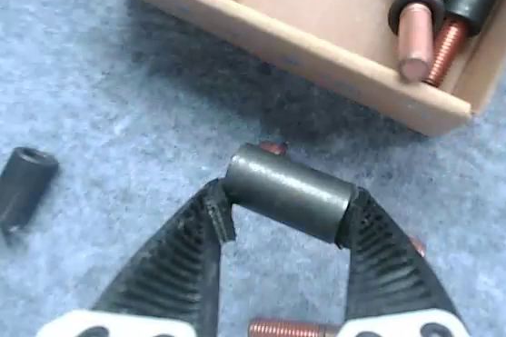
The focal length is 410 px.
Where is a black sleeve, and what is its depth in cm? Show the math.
Pixel: (288, 193)
Edges: (228, 166), (344, 215)
Size in pixels = sqrt((344 - 228)**2 + (215 - 166)**2) = 126 px
Actual size ~ 3.5 cm
Distance = focal length * actual size / size in pixels = 410 * 3.5 / 126 = 11.4 cm
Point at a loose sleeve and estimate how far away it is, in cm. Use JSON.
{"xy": [22, 185], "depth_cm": 16.7}
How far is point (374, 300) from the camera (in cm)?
8.2
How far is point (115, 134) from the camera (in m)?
0.179
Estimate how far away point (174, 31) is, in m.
0.181
